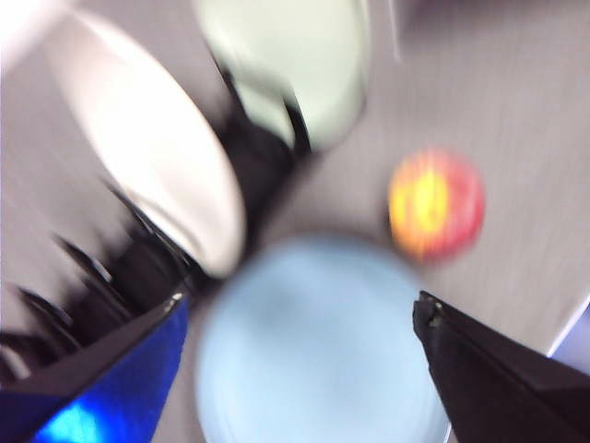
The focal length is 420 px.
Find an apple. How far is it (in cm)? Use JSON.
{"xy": [435, 204], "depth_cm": 27.6}
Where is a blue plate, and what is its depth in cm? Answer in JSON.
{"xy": [313, 361], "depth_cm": 32.7}
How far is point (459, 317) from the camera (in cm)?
9.5
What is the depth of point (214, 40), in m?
0.401
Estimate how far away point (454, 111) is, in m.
0.389
